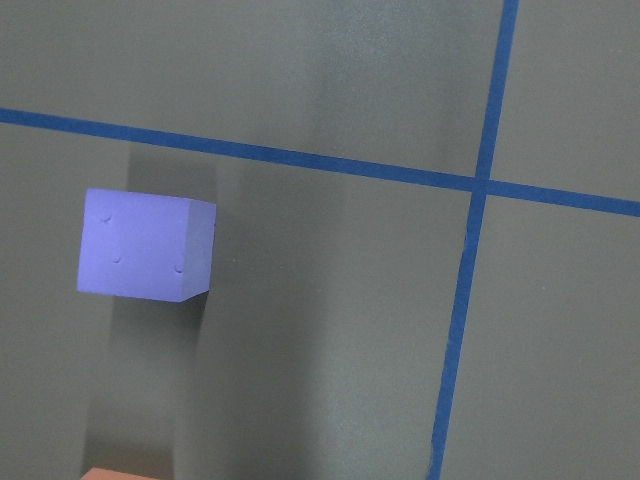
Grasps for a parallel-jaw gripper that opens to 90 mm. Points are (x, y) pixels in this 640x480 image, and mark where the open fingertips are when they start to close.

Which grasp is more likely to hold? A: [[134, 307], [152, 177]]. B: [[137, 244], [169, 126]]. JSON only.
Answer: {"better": "A", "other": "finger_hits_object"}

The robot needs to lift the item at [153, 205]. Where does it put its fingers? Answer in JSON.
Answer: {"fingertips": [[141, 305], [167, 180]]}

